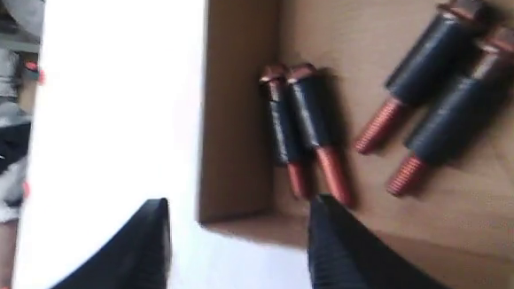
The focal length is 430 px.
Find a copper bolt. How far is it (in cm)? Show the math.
Pixel: (393, 113)
Edges: (360, 152), (401, 102)
Size in pixels = sqrt((401 - 360)**2 + (152 - 102)**2) = 65 px
Physical size ~ 3.0 cm
Distance from the camera = focal length * physical size / size in pixels = 430 * 3.0 / 65 = 19.8 cm
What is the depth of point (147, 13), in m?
0.413
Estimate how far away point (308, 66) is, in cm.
22.7
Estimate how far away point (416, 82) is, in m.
0.182
